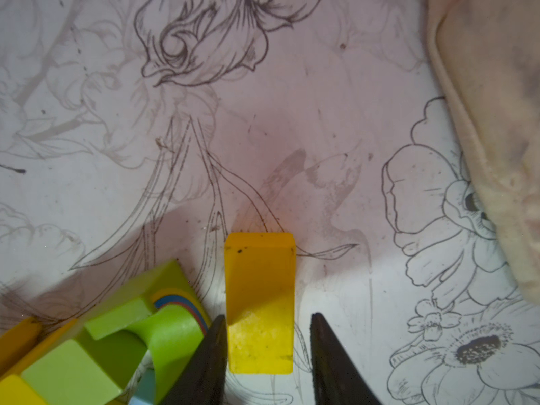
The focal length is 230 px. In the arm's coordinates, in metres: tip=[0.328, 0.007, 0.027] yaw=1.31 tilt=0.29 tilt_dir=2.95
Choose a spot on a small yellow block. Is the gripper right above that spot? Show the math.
Small yellow block: at (259, 280)
Spot straight below the gripper: (269, 327)
Error right in the picture ≈ -0.003 m
Error up in the picture ≈ 0.021 m
Picture right, in the arm's axes = (cos(yaw), sin(yaw)) = (cos(1.31), sin(1.31)) = (0.258, 0.966)
Picture up, in the arm's axes = (-sin(yaw), cos(yaw)) = (-0.966, 0.258)
Move = error right × picture right + error up × picture up = -0.003 × (0.258, 0.966) + 0.021 × (-0.966, 0.258) = (-0.021, 0.003) m
New position = tip + move = (0.328, 0.007) + (-0.021, 0.003) = (0.307, 0.010) m
Length of the move = √((-0.021)² + 0.003²) = 0.021 m
Lined up (within 0.02 m)? 0.021 ≥ 0.02, so no
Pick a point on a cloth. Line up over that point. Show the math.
Cloth: at (529, 140)
Spot straight below the gripper: (269, 327)
Error right in the picture ≈ 0.101 m
Error up in the picture ≈ 0.071 m
Picture right, in the arm's axes = (cos(yaw), sin(yaw)) = (cos(1.31), sin(1.31)) = (0.258, 0.966)
Picture up, in the arm's axes = (-sin(yaw), cos(yaw)) = (-0.966, 0.258)
Move = error right × picture right + error up × picture up = 0.101 × (0.258, 0.966) + 0.071 × (-0.966, 0.258) = (-0.043, 0.116) m
New position = tip + move = (0.328, 0.007) + (-0.043, 0.116) = (0.285, 0.123) m
Length of the move = √((-0.043)² + 0.116²) = 0.124 m
Lined up already (within 0.02 m)? 0.124 ≥ 0.02, so no
